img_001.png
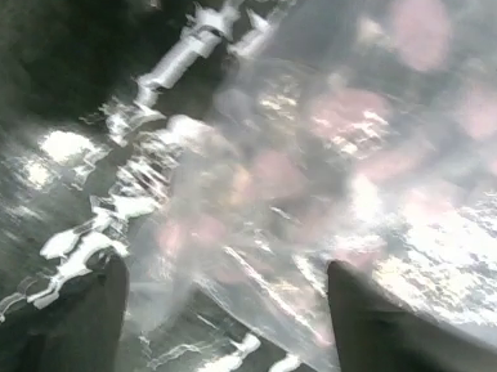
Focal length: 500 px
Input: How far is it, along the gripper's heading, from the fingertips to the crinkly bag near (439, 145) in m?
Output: 0.079 metres.
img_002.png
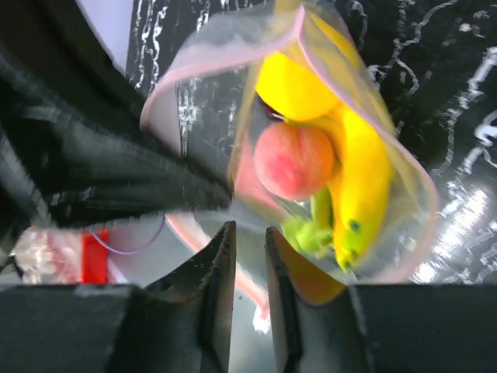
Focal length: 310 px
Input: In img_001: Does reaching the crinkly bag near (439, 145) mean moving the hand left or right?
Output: Right.
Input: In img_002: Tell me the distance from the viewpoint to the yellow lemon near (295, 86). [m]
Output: 0.222 metres.
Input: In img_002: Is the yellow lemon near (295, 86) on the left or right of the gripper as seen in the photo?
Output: Right.
